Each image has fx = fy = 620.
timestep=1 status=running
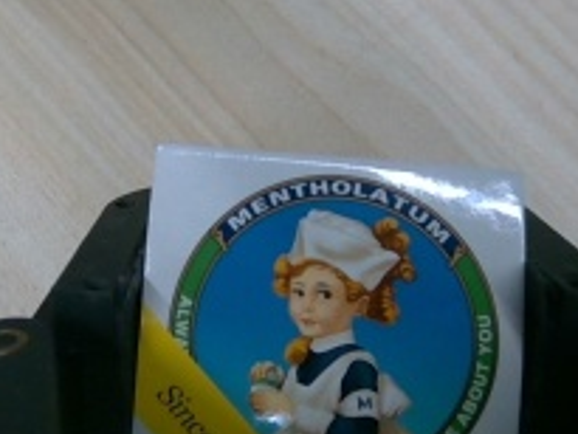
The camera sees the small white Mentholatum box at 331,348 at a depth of 3.0 in.
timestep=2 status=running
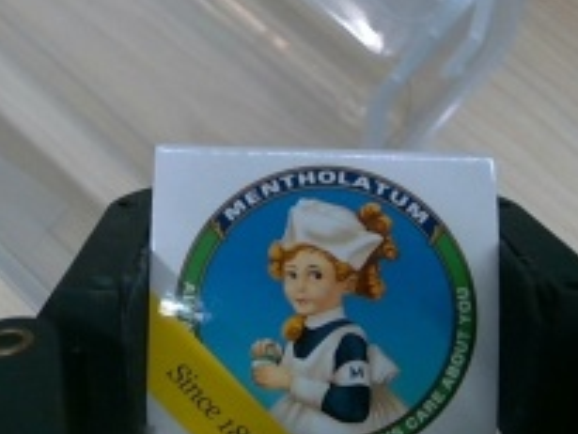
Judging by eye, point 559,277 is 2.8 in from the camera.
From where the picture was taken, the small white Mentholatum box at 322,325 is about 2.9 in away.
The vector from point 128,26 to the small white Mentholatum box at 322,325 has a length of 10.2 in.
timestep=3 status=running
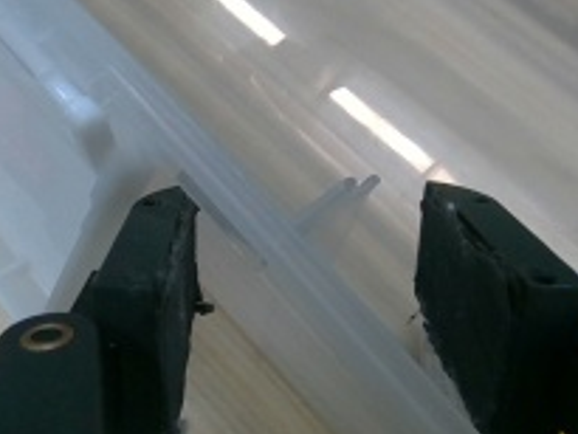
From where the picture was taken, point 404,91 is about 8.0 in away.
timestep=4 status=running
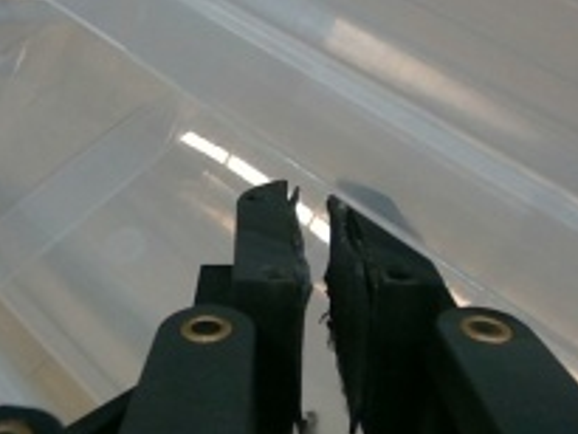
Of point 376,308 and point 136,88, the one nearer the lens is point 376,308.
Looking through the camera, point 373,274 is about 3.3 in away.
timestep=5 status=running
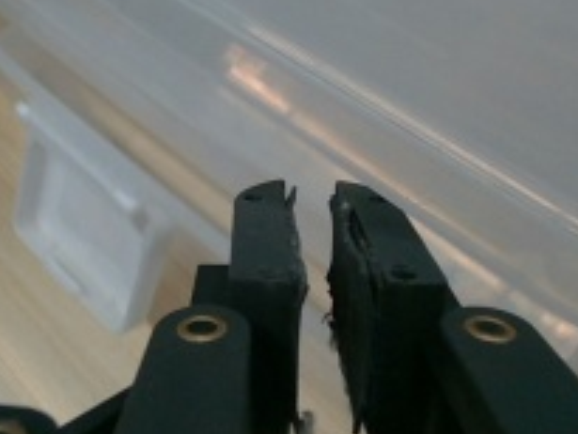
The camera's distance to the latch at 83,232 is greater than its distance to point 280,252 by 4.9 in.
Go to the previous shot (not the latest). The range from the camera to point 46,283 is 13.7 in.
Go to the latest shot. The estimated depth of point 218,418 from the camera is 2.3 in.
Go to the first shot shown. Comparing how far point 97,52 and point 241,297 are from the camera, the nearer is point 241,297.
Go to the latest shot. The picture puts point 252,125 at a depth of 12.1 in.
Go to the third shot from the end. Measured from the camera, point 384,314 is 7.0 in away.
